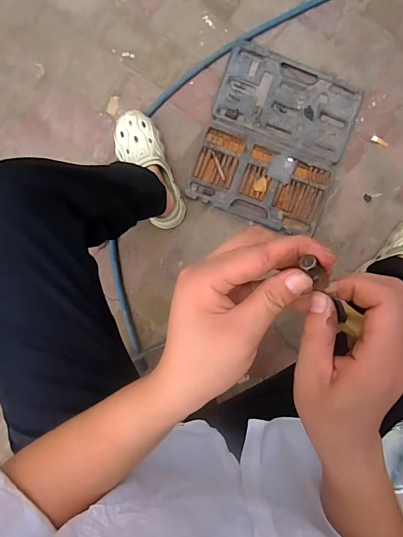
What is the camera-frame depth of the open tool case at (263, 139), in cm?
88.8
